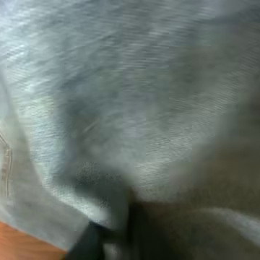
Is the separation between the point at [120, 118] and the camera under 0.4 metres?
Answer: Yes.
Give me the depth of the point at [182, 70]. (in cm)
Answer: Maybe 13.4 centimetres.
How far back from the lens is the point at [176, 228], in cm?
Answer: Estimated at 16.1 centimetres.
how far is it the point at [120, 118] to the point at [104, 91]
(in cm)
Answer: roughly 2.2 centimetres
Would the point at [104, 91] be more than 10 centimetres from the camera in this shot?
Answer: Yes.
